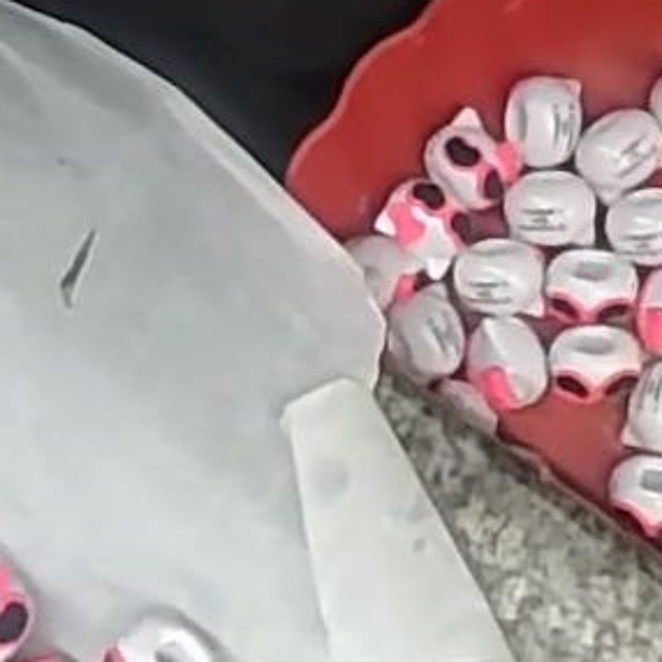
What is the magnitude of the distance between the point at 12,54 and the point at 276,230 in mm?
79

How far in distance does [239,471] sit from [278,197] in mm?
62

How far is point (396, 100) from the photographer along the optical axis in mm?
380

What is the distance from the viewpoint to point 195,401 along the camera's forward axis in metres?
0.315

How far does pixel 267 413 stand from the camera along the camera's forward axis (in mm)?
313

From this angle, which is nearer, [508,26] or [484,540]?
[484,540]

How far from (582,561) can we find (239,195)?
114mm

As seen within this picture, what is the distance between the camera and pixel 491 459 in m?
0.311

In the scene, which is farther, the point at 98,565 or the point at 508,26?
the point at 508,26

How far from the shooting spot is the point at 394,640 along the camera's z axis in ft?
0.968

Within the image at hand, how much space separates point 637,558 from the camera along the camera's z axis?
30.5cm

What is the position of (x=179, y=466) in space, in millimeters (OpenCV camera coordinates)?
(-33, 30, 314)

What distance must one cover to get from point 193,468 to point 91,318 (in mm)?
41

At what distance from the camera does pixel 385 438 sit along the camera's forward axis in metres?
0.308

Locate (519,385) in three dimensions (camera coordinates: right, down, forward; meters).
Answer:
(0.053, 0.015, 0.382)

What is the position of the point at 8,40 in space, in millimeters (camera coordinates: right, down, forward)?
(-78, -71, 338)

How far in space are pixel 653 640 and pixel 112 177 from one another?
0.161m

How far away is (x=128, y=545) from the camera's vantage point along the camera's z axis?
1.030 feet

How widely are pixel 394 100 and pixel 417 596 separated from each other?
14.6cm

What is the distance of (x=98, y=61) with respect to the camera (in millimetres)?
331
